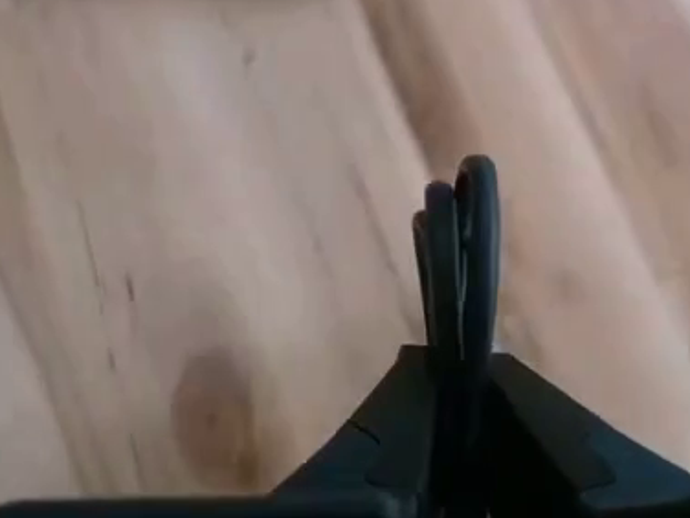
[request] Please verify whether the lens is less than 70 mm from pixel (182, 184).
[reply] No.
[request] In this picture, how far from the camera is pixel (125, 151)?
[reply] That's 137 mm.
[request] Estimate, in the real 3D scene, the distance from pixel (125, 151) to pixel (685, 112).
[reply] I get 134 mm.
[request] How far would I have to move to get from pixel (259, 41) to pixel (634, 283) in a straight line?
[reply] approx 103 mm
